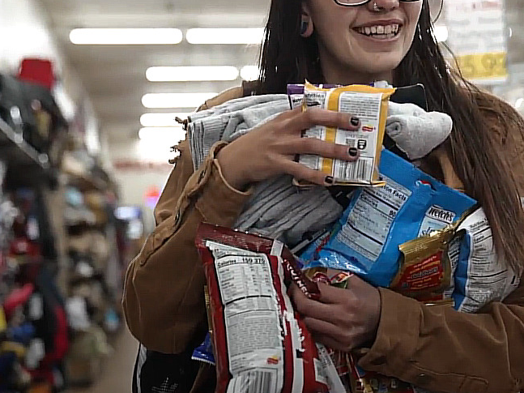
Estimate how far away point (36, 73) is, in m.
6.266
